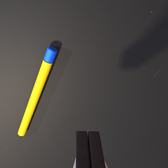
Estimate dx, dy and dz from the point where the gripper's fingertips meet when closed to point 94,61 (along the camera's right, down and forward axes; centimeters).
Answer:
(0.8, -6.2, 3.2)

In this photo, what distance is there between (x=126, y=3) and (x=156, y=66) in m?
0.066

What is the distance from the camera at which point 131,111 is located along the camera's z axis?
0.570 feet

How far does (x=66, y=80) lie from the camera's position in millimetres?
149

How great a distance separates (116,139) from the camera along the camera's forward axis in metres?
0.198

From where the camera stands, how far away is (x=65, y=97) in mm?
160

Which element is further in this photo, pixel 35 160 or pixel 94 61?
pixel 35 160

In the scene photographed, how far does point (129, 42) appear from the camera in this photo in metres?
0.133

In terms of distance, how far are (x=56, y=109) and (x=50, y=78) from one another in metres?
0.040

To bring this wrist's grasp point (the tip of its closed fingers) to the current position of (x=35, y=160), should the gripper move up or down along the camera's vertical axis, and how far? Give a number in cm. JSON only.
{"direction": "down", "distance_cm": 7.4}

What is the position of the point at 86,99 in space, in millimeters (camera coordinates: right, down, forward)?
(2, 17, 162)

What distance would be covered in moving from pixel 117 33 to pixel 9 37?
0.310 feet

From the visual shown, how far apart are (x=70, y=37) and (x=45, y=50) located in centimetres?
2.6

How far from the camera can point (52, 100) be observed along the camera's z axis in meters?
0.161

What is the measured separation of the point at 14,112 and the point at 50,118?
4.4cm

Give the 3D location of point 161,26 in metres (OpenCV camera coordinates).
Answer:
(0.065, -0.048, 0.127)

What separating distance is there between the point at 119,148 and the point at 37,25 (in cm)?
18.6

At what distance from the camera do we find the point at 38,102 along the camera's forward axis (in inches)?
6.37

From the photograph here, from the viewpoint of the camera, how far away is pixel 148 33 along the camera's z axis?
130 mm

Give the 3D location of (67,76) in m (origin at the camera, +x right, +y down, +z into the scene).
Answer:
(-0.016, -0.008, 0.147)

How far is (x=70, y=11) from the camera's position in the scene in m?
0.118
